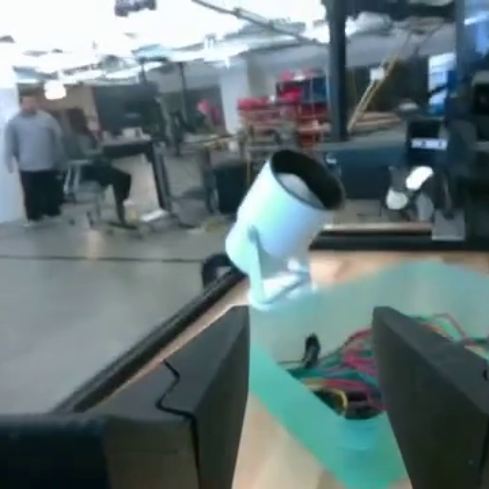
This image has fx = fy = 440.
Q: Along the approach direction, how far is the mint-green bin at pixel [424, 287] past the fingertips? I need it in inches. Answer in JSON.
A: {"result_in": 13.7}
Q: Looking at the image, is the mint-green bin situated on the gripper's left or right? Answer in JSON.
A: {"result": "right"}
